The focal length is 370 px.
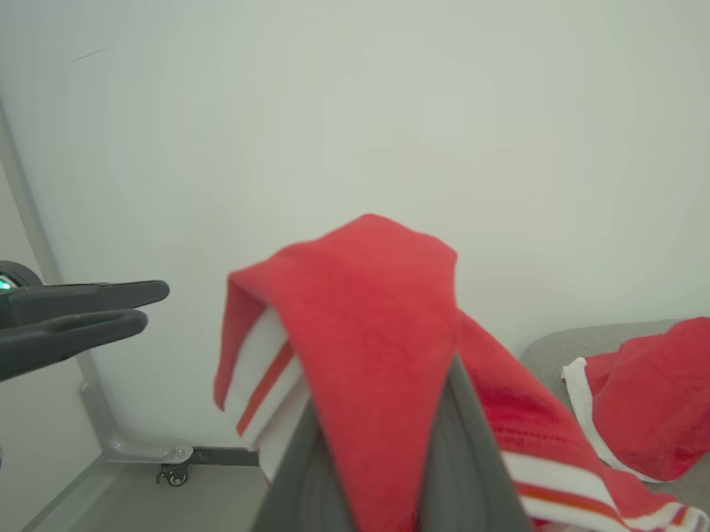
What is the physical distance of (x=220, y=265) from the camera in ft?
2.179

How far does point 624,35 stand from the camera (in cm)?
43.1

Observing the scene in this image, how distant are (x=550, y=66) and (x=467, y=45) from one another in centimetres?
11.4

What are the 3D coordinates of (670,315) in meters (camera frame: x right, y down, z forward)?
(0.490, 0.077, 0.534)

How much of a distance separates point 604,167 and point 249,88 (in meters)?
0.527

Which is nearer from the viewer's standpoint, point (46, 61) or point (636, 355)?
point (636, 355)

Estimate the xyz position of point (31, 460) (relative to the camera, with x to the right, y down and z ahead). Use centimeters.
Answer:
(-58.2, 35.1, 65.8)

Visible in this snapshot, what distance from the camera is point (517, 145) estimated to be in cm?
50.2

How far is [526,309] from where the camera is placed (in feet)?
1.904

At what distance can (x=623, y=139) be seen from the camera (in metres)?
0.472

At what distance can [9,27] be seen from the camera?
0.589m

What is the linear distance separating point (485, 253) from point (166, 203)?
545 millimetres

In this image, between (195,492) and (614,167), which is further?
(195,492)

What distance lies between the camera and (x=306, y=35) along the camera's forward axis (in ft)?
1.680

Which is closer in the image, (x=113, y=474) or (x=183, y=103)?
(x=183, y=103)

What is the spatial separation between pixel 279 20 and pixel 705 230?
67.8 cm

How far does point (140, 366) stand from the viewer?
2.557 ft
